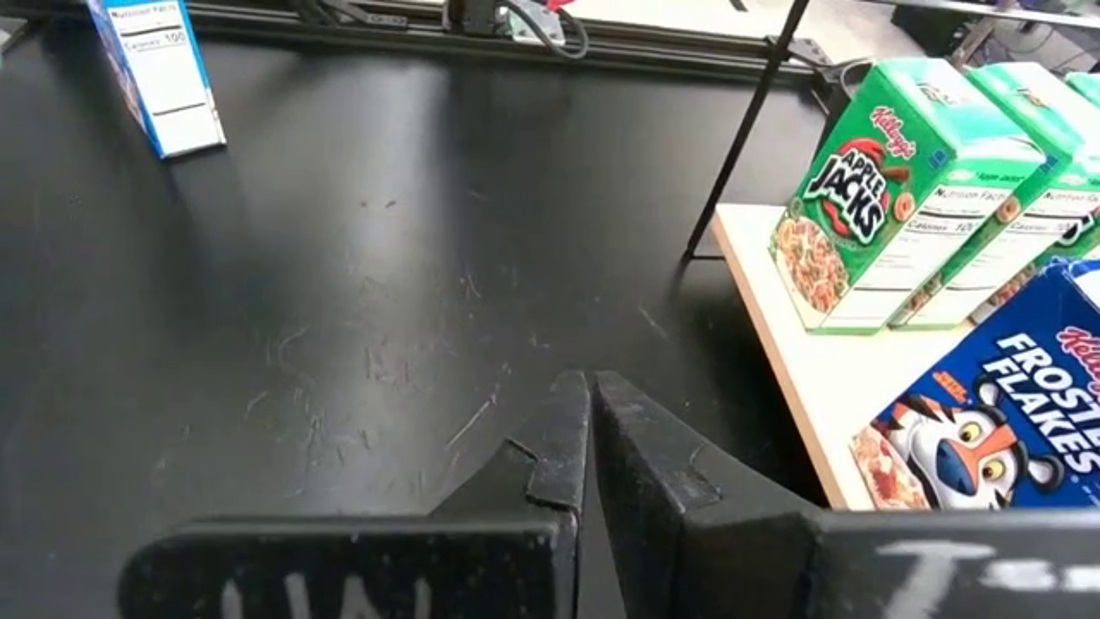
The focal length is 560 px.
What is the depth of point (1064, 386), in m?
0.17
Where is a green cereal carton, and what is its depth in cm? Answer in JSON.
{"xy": [925, 157], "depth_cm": 23.2}
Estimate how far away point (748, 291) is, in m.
0.33
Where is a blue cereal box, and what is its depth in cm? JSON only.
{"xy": [983, 439], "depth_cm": 19.9}
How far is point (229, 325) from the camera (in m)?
0.31
